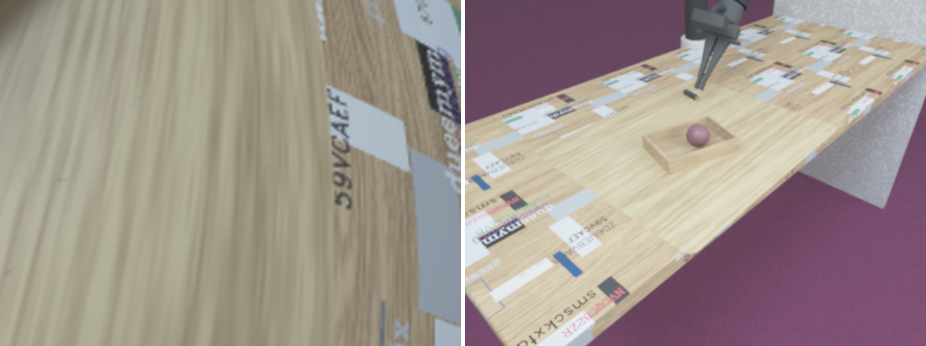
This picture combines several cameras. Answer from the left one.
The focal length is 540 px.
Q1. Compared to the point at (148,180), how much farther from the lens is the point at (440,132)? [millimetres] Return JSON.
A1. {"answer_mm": 99}

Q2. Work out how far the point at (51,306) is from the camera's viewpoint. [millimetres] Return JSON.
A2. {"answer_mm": 158}

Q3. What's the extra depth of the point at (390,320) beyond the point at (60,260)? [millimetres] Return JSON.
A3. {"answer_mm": 51}

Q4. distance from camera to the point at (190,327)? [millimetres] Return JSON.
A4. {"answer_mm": 176}

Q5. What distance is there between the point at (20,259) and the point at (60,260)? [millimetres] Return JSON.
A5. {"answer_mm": 13}

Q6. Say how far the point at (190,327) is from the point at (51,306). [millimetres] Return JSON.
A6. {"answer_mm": 47}

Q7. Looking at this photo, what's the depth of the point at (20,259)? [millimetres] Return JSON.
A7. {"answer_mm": 161}

